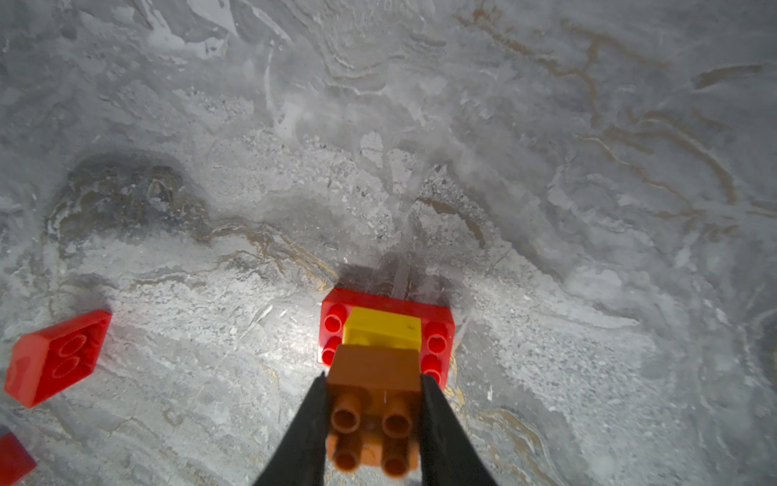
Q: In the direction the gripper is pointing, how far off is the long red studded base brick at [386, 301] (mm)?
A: 49 mm
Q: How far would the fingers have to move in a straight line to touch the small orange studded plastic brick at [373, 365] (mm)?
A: 12 mm
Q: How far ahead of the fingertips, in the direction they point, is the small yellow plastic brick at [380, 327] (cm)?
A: 1.9 cm
